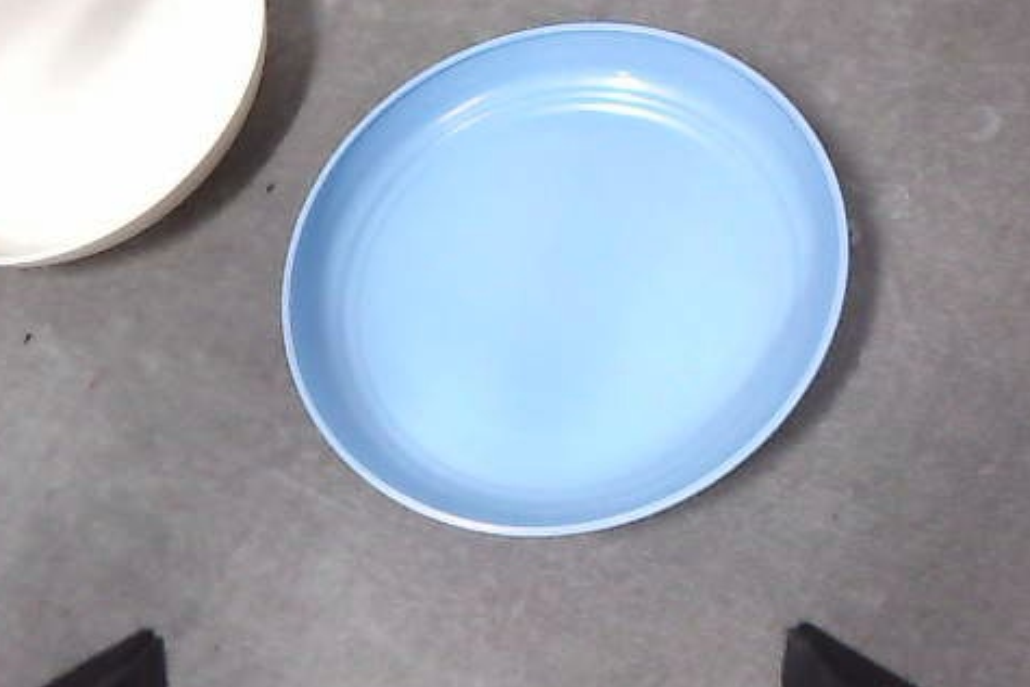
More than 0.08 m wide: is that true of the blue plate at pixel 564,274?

yes

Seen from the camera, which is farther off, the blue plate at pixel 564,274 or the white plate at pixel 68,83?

the white plate

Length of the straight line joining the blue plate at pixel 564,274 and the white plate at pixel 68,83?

0.259 m

